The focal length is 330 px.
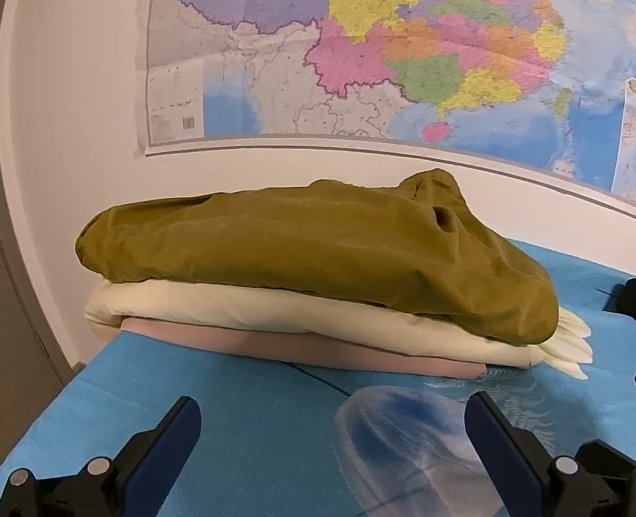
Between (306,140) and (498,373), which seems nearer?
(498,373)

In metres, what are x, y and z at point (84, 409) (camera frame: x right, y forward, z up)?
(-0.197, 0.199, -0.116)

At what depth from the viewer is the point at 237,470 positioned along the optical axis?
16.9 cm

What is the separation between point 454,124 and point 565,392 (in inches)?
13.45

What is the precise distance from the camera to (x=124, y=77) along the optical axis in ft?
1.580

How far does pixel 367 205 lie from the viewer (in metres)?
0.297

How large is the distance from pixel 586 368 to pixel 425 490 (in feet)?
0.728

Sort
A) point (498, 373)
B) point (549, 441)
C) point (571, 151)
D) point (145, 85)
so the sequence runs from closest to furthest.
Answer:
1. point (549, 441)
2. point (498, 373)
3. point (571, 151)
4. point (145, 85)

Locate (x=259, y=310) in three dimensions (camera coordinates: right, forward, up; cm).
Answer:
(-4.5, 24.5, -3.9)

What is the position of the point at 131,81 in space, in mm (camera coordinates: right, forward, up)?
(-351, 482, 349)

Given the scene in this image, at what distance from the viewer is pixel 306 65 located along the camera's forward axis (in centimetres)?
40.4

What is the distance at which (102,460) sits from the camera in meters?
0.059

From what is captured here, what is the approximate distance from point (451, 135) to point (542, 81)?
16.0 centimetres

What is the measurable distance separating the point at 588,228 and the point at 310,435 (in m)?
0.488

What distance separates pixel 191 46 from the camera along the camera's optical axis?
42.8cm

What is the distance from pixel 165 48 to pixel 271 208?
0.417 m

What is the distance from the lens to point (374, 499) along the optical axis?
5.98 inches

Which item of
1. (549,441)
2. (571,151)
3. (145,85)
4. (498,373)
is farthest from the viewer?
(145,85)

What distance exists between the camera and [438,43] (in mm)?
336

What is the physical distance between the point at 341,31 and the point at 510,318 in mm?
403

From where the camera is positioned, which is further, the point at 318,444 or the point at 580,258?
the point at 580,258

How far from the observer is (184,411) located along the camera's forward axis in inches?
3.61

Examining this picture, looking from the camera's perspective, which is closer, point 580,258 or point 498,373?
point 498,373
